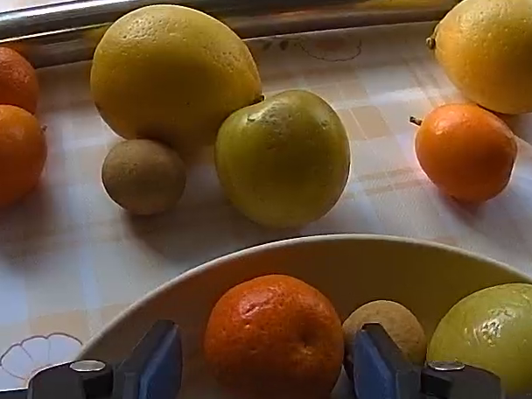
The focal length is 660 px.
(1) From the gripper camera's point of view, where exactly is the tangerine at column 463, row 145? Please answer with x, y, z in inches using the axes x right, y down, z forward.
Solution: (2.9, -0.5, 9.3)
